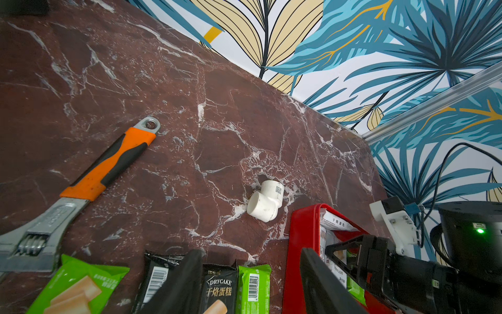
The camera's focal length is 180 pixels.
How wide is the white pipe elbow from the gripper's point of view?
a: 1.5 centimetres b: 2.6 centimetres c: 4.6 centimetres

c

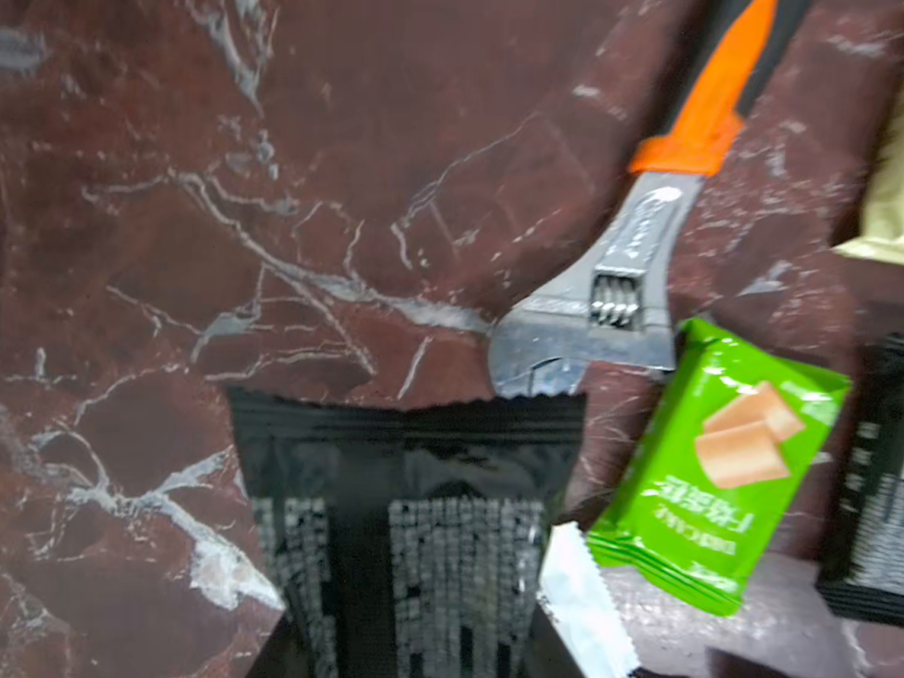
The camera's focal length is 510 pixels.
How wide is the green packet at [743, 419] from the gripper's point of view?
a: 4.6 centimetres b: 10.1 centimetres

a

